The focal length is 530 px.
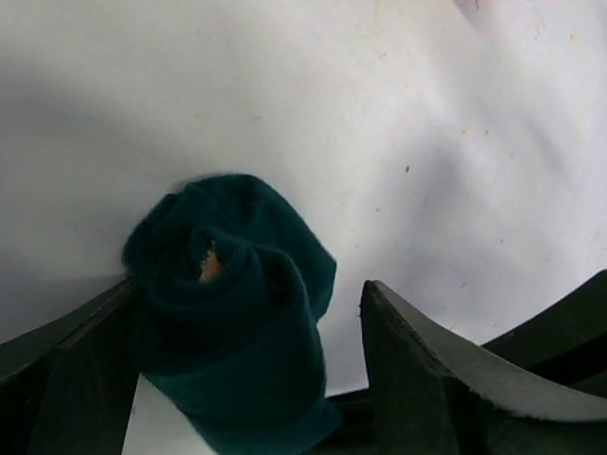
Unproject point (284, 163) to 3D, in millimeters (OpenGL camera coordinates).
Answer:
(-6, 21, -176)

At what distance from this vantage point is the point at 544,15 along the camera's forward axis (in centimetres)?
27.0

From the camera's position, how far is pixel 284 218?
0.169m

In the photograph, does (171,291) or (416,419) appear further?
(171,291)

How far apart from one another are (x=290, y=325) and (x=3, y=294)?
7.2cm

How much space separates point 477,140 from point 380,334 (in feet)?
0.551

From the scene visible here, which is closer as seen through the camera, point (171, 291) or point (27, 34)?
point (27, 34)

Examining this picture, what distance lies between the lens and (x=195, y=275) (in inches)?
5.43

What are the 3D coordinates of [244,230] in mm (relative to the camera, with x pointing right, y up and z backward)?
(-17, -1, -153)

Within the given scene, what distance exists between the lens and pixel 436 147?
0.237 m

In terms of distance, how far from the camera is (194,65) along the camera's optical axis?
14.1cm

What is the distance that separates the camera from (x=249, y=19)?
14.9 cm

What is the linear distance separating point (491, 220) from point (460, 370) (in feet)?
0.759

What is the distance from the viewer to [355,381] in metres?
0.253

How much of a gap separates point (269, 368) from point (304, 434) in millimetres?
35

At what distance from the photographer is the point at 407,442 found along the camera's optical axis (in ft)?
0.324

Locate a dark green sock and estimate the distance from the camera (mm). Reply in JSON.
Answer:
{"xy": [237, 319], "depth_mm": 133}

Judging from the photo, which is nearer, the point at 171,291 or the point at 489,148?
the point at 171,291
